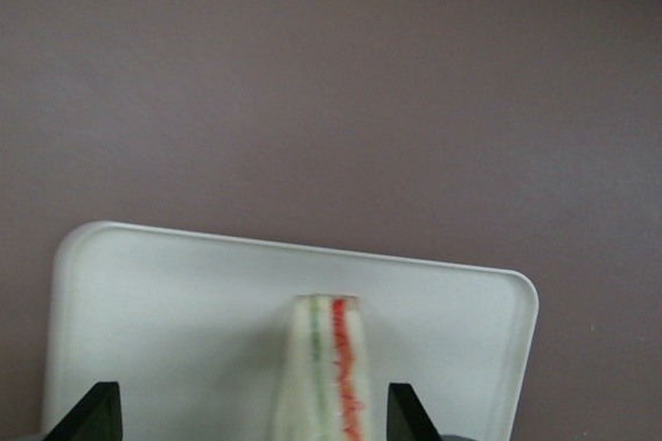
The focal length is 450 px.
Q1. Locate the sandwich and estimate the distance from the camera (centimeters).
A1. (326, 413), 31 centimetres

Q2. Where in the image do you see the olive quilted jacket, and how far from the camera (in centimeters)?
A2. This photo doesn't show any olive quilted jacket.

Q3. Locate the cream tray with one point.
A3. (147, 307)

